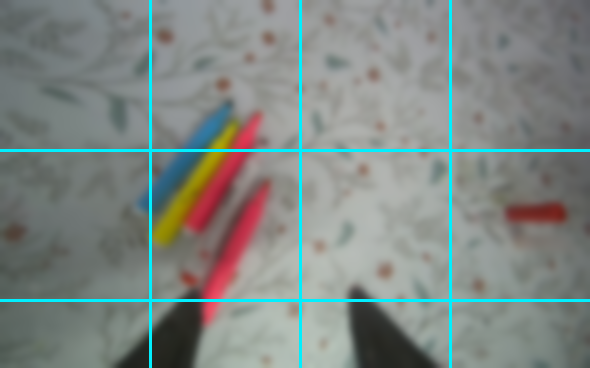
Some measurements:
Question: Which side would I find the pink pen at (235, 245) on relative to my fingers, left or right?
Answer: left

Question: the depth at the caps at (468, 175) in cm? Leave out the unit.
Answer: 22.6

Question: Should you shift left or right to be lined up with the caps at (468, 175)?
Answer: right

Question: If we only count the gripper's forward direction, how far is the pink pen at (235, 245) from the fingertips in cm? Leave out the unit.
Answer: 7.0

